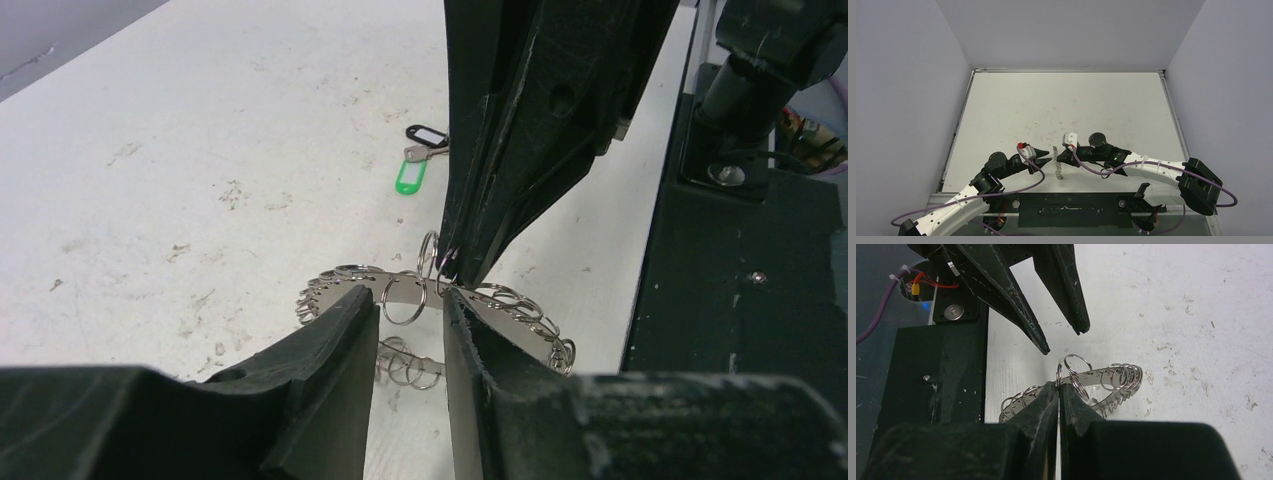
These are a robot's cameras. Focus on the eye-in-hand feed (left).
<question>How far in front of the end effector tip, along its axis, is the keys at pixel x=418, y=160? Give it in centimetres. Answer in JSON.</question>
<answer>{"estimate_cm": 24.2}</answer>
